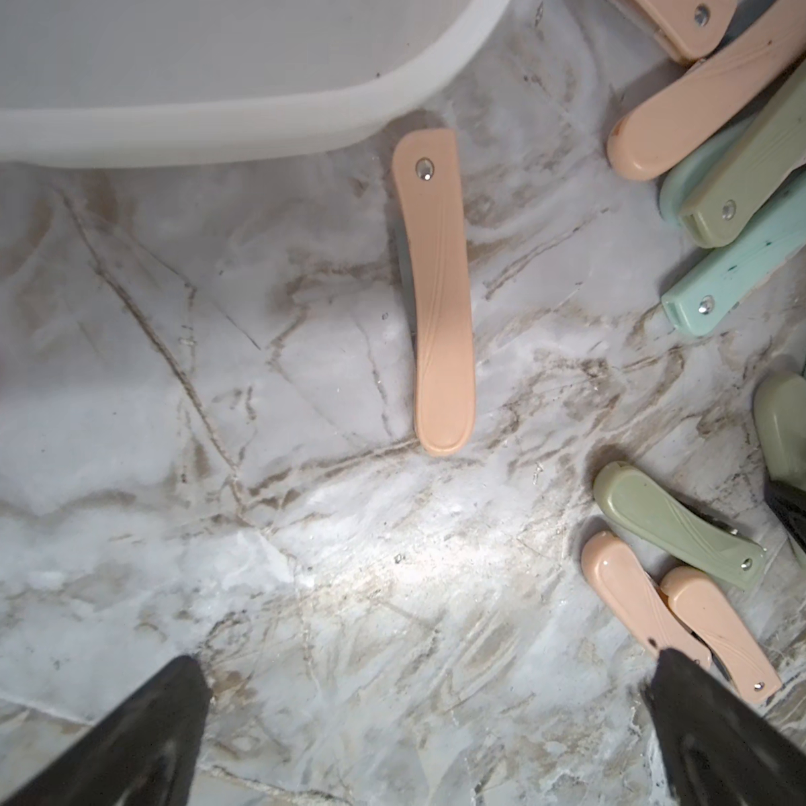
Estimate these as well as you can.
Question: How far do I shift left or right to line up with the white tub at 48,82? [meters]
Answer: The off-center distance of the white tub at 48,82 from the gripper centerline is 0.10 meters to the left.

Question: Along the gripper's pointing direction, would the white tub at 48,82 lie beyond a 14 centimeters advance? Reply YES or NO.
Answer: NO

